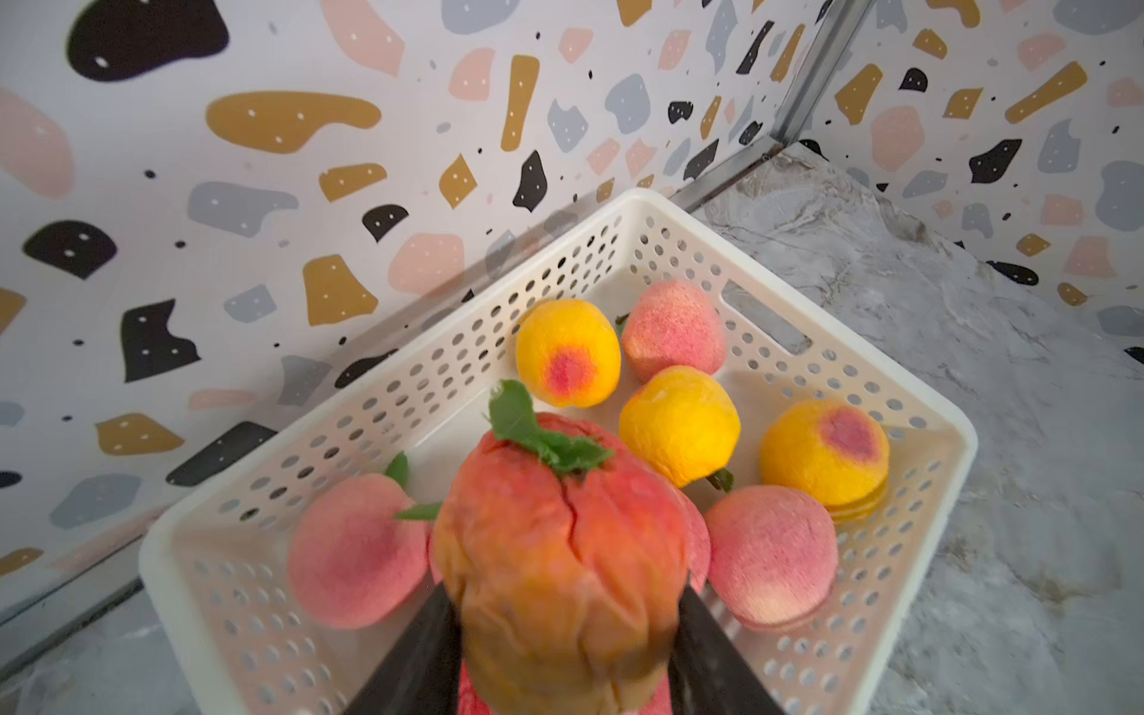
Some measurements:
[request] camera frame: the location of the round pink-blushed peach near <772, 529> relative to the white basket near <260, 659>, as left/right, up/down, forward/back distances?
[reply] Right: 23.6 centimeters, then up: 4.1 centimeters, then forward: 2.9 centimeters
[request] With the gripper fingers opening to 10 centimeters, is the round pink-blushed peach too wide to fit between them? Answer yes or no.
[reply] No
